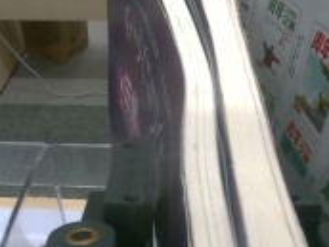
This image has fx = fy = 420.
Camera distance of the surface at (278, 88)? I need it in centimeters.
16.2 cm
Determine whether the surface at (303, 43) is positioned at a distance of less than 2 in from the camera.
No
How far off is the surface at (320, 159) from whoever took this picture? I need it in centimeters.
12.5 cm
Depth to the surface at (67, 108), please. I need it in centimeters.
163.8 cm
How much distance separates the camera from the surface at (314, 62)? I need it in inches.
4.9 in
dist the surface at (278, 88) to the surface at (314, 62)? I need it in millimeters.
38 mm
